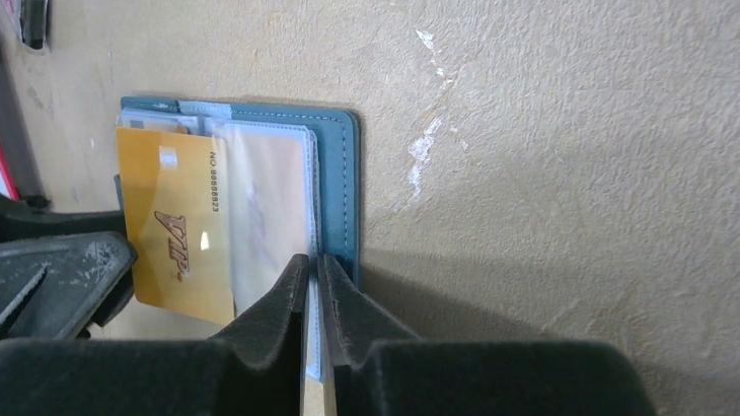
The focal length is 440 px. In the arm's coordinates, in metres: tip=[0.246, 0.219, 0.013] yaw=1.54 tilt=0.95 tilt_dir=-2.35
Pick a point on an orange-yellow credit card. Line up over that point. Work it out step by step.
Orange-yellow credit card: pixel (171, 163)
Where the gripper would land: (327, 256)
Error right in the picture ~ -0.069 m
Error up in the picture ~ 0.026 m
Picture right, in the arm's axes = (cos(yaw), sin(yaw)) = (cos(1.54), sin(1.54)) = (0.031, 1.000)
Picture up, in the arm's axes = (-sin(yaw), cos(yaw)) = (-1.000, 0.031)
Move = error right * picture right + error up * picture up = -0.069 * (0.031, 1.000) + 0.026 * (-1.000, 0.031) = (-0.028, -0.068) m
Target = tip + move = (0.246, 0.219) + (-0.028, -0.068) = (0.218, 0.151) m
Distance to move = sqrt((-0.028)**2 + (-0.068)**2) = 0.074 m
Lined up already (within 0.02 m)? 0.074 >= 0.02, so no
